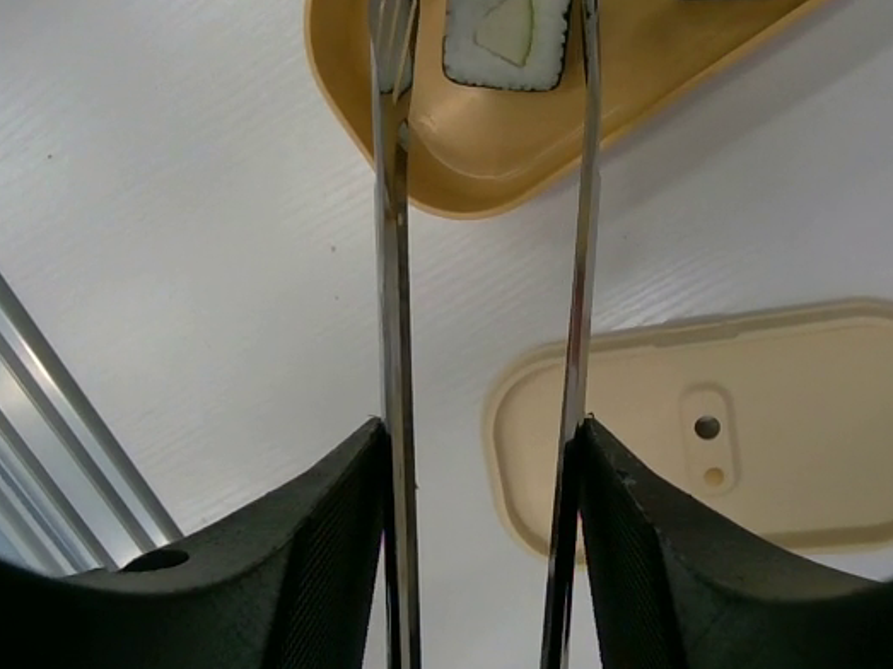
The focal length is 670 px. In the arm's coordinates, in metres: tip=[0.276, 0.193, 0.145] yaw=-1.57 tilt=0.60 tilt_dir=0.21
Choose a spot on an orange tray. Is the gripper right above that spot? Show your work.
Orange tray: pixel (490, 149)
Where the gripper would land: (529, 298)
Offset right in the image ≈ -0.016 m
Offset up in the image ≈ 0.059 m
Image right, in the arm's axes = (cos(yaw), sin(yaw)) = (cos(-1.57), sin(-1.57)) = (0.001, -1.000)
Image up, in the arm's axes = (-sin(yaw), cos(yaw)) = (1.000, 0.001)
Move = offset right × image right + offset up × image up = -0.016 × (0.001, -1.000) + 0.059 × (1.000, 0.001) = (0.059, 0.016) m
Goal = tip + move = (0.276, 0.193) + (0.059, 0.016) = (0.335, 0.209) m
Distance to move = √(0.059² + 0.016²) = 0.061 m
Lined up (within 0.02 m)? 0.061 ≥ 0.02, so no
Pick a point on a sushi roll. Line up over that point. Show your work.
Sushi roll: pixel (509, 2)
Where the gripper would land: (529, 298)
Offset right in the image ≈ -0.006 m
Offset up in the image ≈ 0.106 m
Image right, in the arm's axes = (cos(yaw), sin(yaw)) = (cos(-1.57), sin(-1.57)) = (0.001, -1.000)
Image up, in the arm's axes = (-sin(yaw), cos(yaw)) = (1.000, 0.001)
Move = offset right × image right + offset up × image up = -0.006 × (0.001, -1.000) + 0.106 × (1.000, 0.001) = (0.106, 0.006) m
Goal = tip + move = (0.276, 0.193) + (0.106, 0.006) = (0.382, 0.199) m
Distance to move = √(0.106² + 0.006²) = 0.106 m
Lined up to begin with (within 0.02 m)? 0.106 ≥ 0.02, so no
